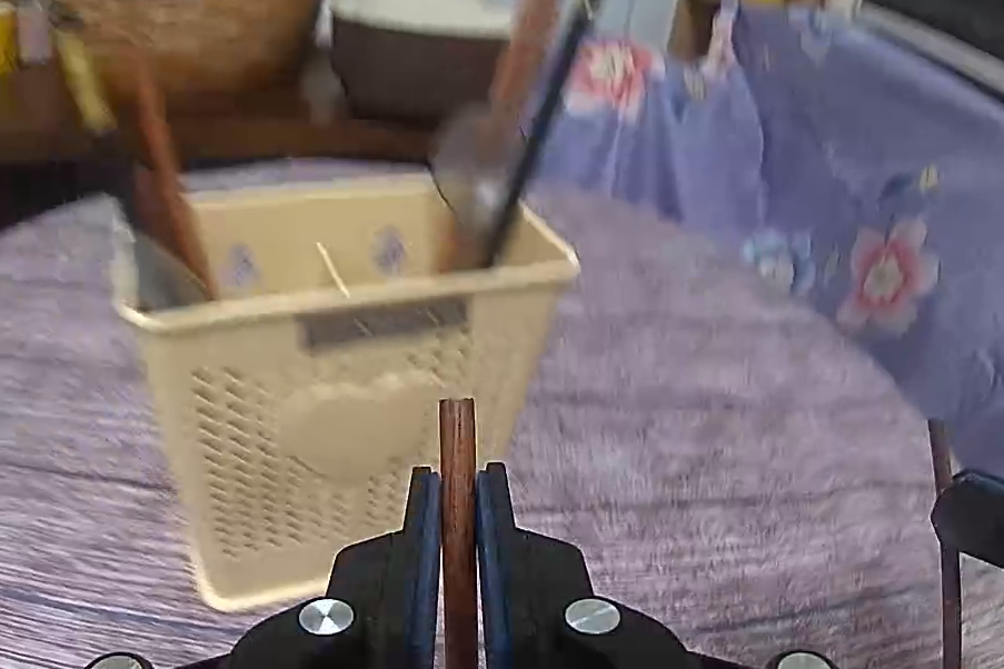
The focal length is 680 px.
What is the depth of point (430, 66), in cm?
71.0
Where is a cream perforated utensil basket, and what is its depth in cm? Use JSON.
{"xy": [299, 391], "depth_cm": 20.0}
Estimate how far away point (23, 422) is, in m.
0.32
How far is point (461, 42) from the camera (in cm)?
69.7
